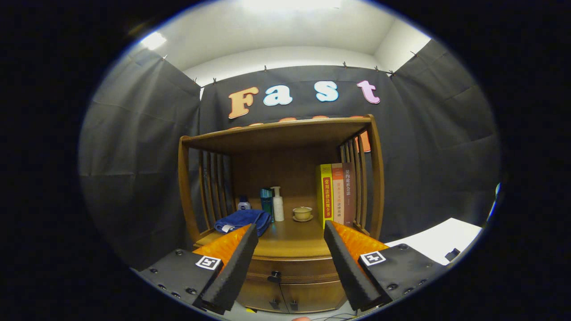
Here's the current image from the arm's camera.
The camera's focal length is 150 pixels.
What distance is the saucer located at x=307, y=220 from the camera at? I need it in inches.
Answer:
24.9
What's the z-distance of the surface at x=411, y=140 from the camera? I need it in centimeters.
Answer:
102.9
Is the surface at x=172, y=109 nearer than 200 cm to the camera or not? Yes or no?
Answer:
Yes
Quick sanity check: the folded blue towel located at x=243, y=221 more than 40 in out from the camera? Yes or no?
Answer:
No
